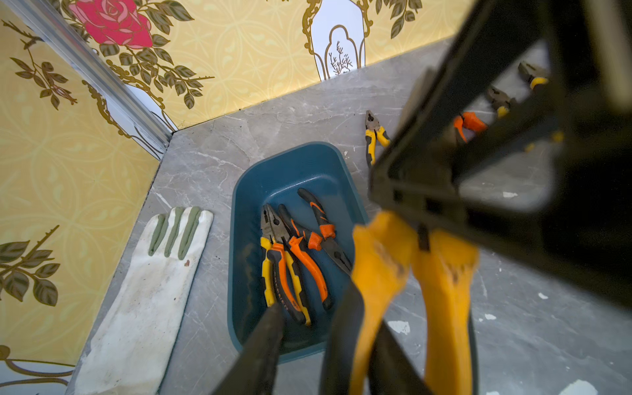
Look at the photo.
fingertips to the teal storage box at (280, 170):
27 cm
